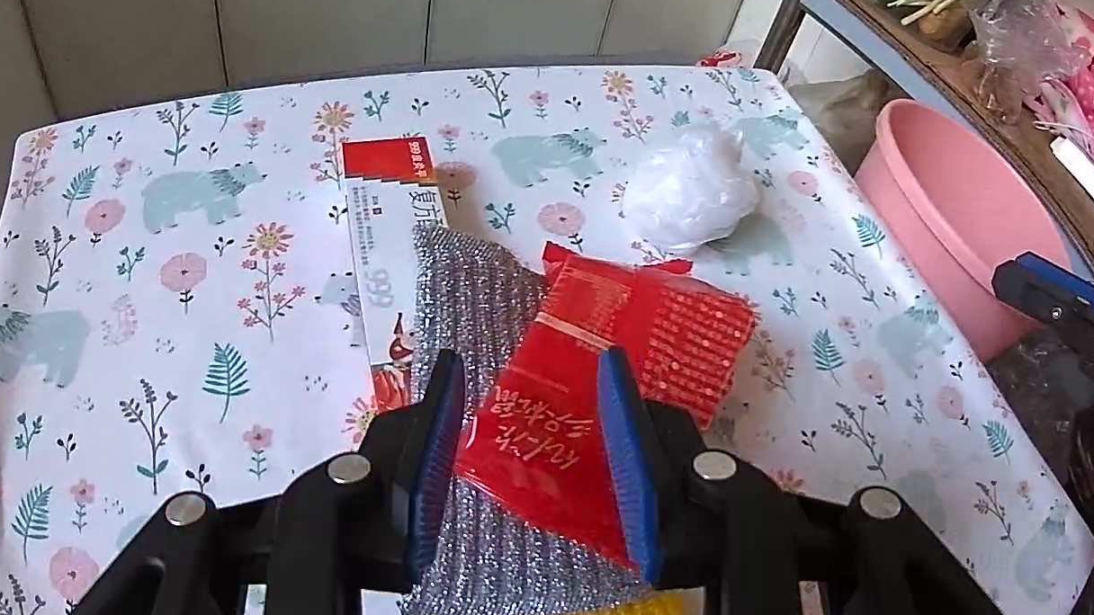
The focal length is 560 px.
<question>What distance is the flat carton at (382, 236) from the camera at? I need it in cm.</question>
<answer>Depth: 21 cm.</answer>
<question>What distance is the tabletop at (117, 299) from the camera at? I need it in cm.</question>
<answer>Depth: 19 cm.</answer>
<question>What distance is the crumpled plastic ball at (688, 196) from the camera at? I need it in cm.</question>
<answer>Depth: 25 cm.</answer>
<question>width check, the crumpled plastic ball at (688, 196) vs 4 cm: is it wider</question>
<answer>Yes.</answer>
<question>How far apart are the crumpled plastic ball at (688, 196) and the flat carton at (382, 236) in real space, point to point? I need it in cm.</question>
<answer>About 14 cm apart.</answer>
